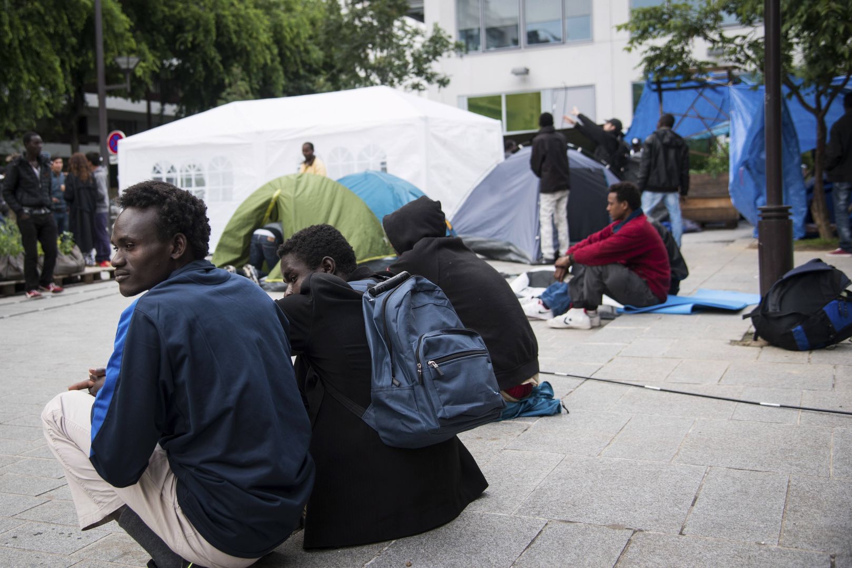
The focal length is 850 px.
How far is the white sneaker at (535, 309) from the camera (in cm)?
787.1
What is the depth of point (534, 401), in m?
4.76
